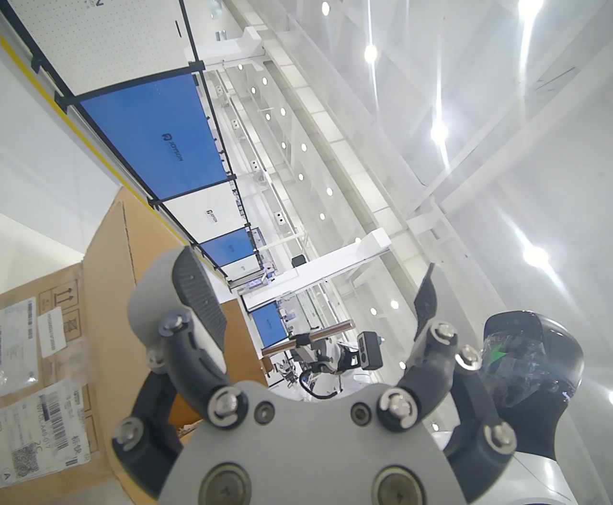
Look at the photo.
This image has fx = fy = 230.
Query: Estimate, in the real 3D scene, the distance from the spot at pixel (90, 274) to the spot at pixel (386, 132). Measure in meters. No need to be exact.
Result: About 6.49 m.
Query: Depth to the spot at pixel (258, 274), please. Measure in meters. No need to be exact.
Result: I'd say 6.41 m.
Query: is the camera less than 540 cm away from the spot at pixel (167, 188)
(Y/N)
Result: Y
